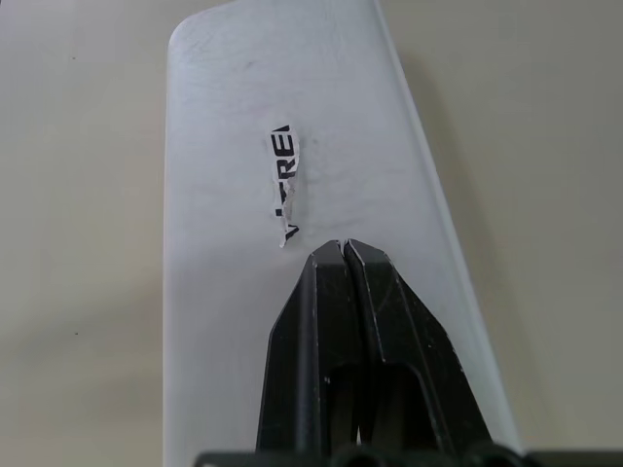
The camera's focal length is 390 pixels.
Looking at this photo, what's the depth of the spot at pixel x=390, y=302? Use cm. About 7 cm
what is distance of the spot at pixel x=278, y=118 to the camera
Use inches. About 5 in
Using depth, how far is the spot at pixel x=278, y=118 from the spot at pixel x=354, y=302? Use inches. About 3 in
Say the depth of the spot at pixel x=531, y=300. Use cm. About 11 cm
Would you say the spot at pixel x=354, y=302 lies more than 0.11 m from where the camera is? Nope
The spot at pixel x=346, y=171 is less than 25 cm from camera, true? Yep
